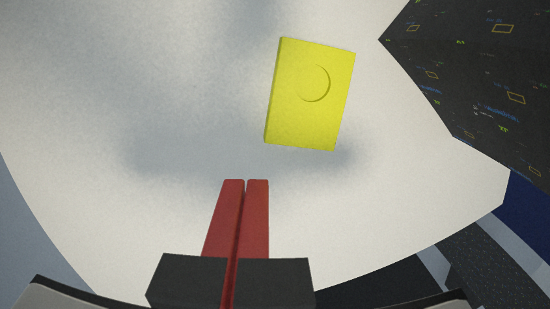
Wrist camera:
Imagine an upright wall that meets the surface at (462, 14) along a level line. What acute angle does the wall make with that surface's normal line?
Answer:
about 90 degrees
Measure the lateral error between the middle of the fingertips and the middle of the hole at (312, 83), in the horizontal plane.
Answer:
about 2.5 in
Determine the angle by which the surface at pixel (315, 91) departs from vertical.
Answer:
about 90 degrees
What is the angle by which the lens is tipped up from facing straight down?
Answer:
about 24 degrees
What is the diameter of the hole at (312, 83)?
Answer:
about 0.9 in
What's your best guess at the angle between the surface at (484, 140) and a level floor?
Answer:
about 90 degrees
